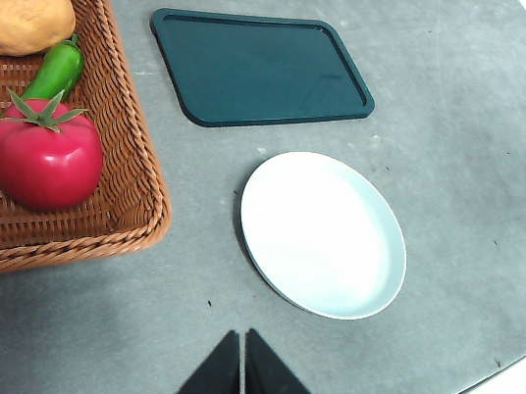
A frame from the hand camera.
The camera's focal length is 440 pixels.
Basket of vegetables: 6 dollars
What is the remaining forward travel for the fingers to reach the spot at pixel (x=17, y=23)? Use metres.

0.295 meters

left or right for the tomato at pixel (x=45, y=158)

left

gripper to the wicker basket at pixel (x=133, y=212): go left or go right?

left

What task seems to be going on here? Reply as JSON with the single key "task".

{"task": "moving produce between a basket and the dishes on the table"}

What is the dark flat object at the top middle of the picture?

It is a dark teal rectangular tray with rounded corners.

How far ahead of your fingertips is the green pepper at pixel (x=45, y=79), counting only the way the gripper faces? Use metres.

0.290 meters

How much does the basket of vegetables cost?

6 dollars

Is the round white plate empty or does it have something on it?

The round white plate is empty.

